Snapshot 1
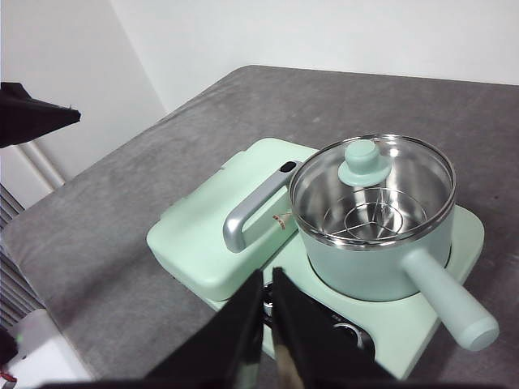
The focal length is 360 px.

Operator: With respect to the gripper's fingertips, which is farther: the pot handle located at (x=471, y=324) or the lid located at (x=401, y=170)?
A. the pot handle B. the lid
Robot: B
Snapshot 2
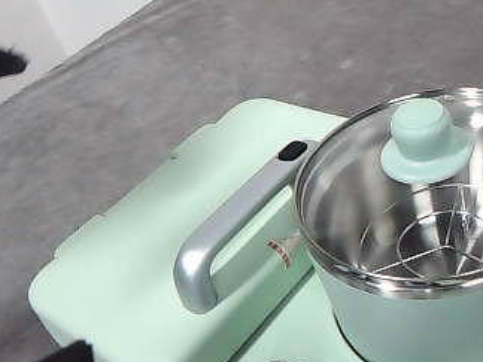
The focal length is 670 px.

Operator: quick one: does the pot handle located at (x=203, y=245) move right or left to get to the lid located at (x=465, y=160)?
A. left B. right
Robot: B
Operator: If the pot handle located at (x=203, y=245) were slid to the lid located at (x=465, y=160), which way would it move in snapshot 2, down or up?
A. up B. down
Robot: A
